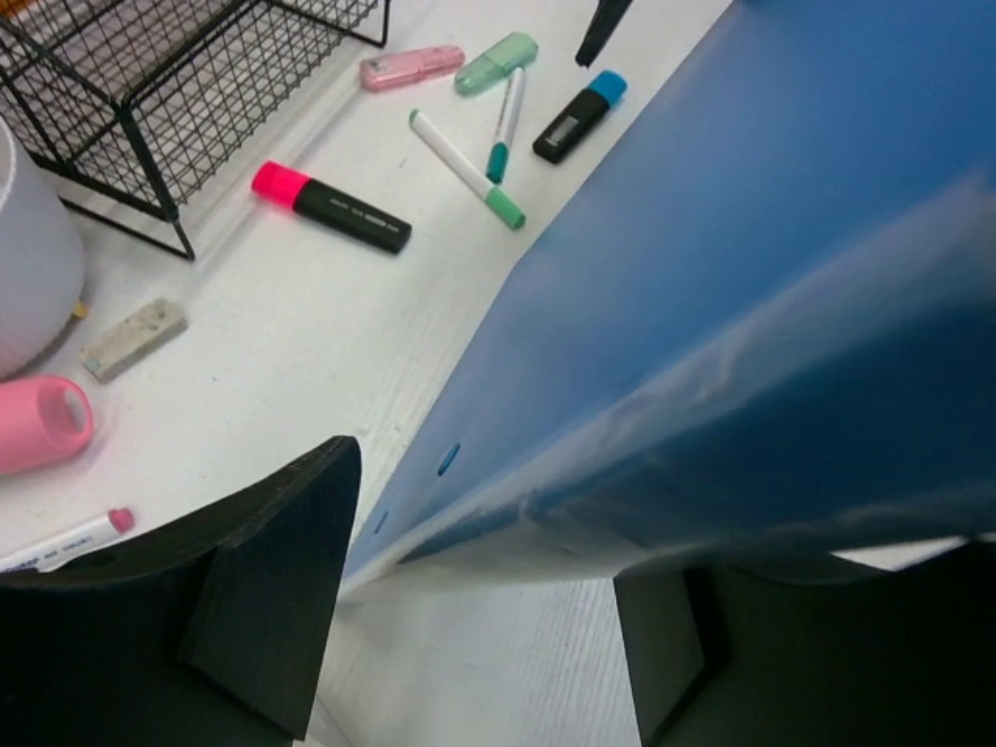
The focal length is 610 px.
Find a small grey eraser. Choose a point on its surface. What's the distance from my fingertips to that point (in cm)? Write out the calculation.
Where the fingertips would meet: pixel (478, 448), depth ≈ 14.9 cm
Small grey eraser: pixel (157, 322), depth ≈ 33.6 cm
Forward = object depth - fingertip depth = 33.6 - 14.9 = 18.7 cm
Right of the fingertips ≈ -18.6 cm
Down from the fingertips ≈ -4.9 cm
Distance = sqrt(forward^2 + right^2 + down^2) = sqrt(18.7^2 + (-18.6)^2 + (-4.9)^2) = 26.8 cm
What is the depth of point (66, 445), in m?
0.289
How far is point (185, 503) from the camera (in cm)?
30.4
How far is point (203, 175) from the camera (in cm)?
39.6
